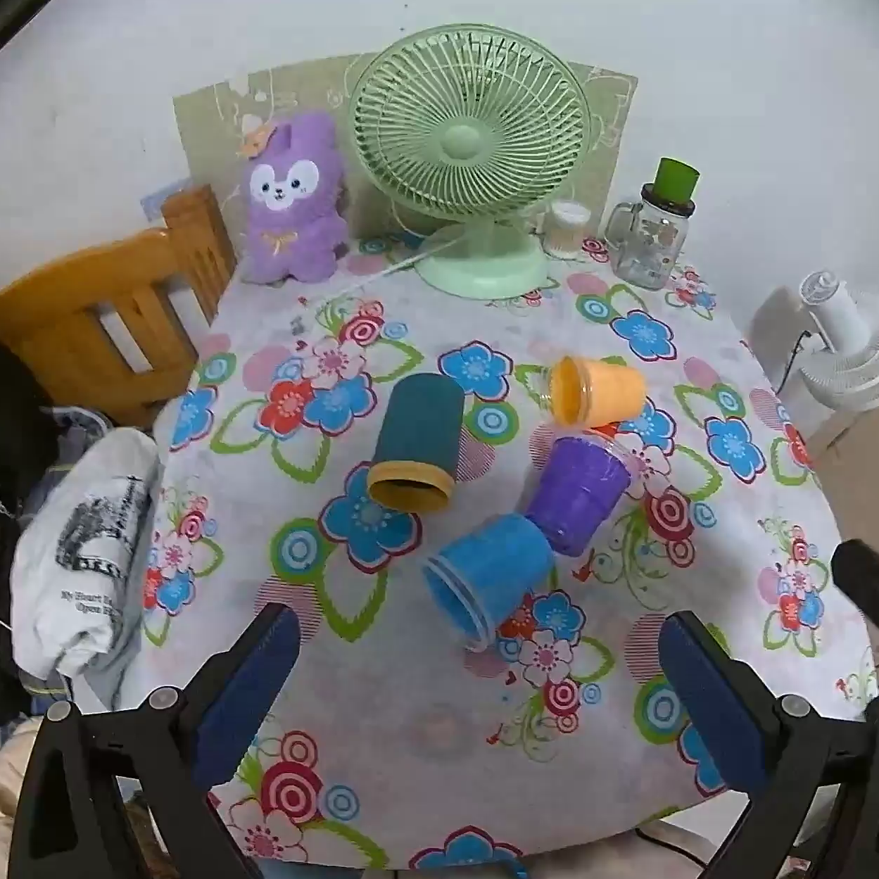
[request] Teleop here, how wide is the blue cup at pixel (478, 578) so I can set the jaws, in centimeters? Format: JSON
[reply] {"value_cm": 5.9}
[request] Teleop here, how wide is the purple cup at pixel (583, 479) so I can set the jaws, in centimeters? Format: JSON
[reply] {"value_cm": 6.0}
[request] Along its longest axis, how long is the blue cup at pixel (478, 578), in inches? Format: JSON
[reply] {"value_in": 3.6}
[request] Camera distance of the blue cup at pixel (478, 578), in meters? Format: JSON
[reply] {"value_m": 0.262}
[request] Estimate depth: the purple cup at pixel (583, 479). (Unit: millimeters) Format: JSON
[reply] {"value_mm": 306}
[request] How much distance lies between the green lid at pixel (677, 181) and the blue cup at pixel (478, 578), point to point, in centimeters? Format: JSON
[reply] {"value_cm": 50.5}
